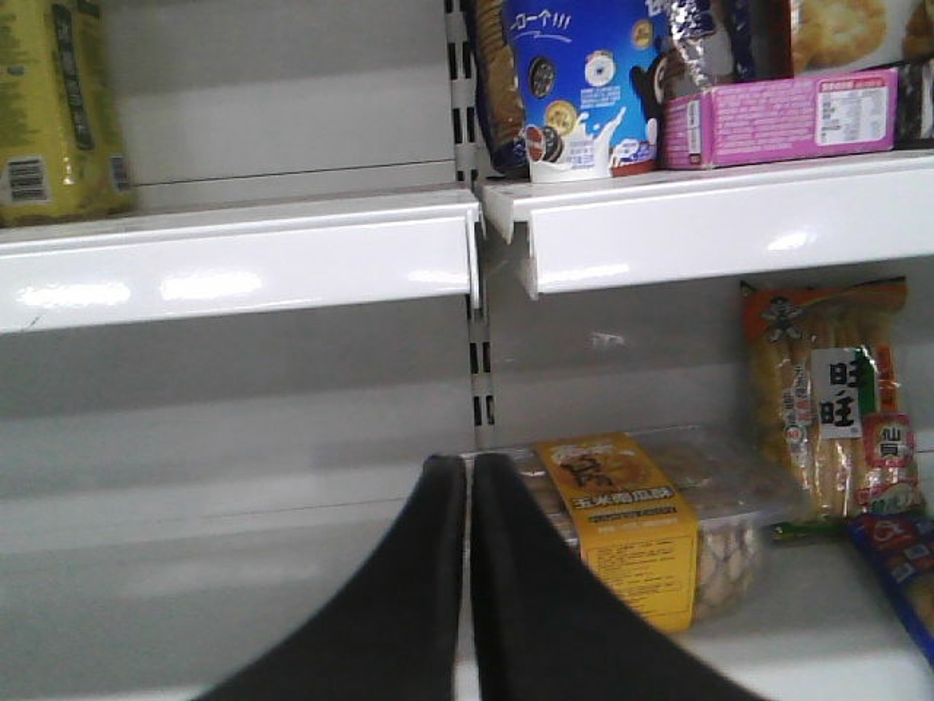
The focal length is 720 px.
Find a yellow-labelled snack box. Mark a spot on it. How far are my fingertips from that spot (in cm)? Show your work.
Where the fingertips would meet: pixel (470, 507), depth: about 12.0 cm
Yellow-labelled snack box: pixel (628, 497), depth: about 46.0 cm
Ahead = object depth - fingertip depth = 46.0 - 12.0 = 34.0 cm
Right of the fingertips: about 10.0 cm
Down from the fingertips: about 7.8 cm
Distance = sqrt(ahead^2 + right^2 + down^2) = sqrt(34.0^2 + 10.0^2 + 7.8^2) = 36.3 cm
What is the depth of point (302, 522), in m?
0.657
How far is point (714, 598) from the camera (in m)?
0.466
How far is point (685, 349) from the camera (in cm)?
62.6
